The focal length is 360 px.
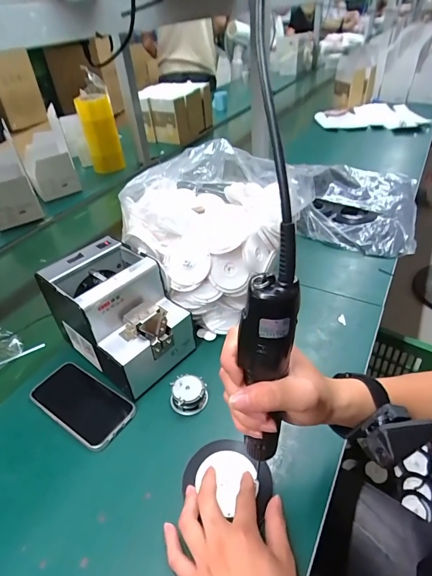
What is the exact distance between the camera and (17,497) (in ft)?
1.34

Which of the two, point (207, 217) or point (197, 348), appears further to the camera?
point (207, 217)

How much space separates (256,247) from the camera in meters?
0.54

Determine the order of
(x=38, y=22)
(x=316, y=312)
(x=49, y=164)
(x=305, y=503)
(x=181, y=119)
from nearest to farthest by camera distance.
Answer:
(x=305, y=503) < (x=38, y=22) < (x=316, y=312) < (x=49, y=164) < (x=181, y=119)

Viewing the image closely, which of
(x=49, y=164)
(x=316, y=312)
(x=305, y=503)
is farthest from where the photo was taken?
(x=49, y=164)

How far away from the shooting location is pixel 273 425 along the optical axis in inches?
11.79

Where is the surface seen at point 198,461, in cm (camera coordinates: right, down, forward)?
(-2.0, 20.4, 41.9)

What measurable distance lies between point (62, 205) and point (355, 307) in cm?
87.5

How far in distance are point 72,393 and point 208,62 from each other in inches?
81.77

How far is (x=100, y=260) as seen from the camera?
0.53 metres

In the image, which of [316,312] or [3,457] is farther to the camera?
[316,312]

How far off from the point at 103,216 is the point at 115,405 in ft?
2.43

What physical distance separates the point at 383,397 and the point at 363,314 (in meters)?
0.29

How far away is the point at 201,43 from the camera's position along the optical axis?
186.7 centimetres

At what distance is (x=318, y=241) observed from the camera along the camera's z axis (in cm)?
76.7

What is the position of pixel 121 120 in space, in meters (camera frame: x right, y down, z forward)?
(-0.307, -0.544, 1.159)

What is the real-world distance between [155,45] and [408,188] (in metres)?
1.84

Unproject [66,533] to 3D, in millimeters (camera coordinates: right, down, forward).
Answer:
(-156, 257, 373)

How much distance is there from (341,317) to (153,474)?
14.63 inches

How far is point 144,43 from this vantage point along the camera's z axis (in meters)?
2.14

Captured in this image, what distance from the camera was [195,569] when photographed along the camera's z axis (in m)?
0.33

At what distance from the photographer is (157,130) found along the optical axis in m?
1.38

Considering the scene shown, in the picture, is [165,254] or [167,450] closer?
[167,450]
